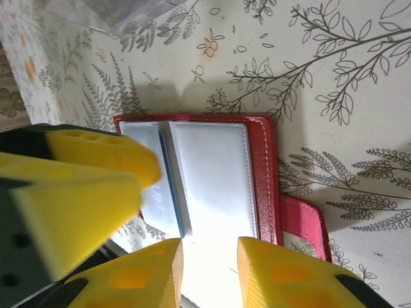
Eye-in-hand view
fingers-to-opened card holder at (263, 161) vertical offset, tool frame (meters; positive means down): -0.017
TCP advance needed to reach the opened card holder at (263, 161) (meters): 0.038
the opened card holder at (263, 161) offset left or right of the fingertips (meters; count right as positive): +0.026
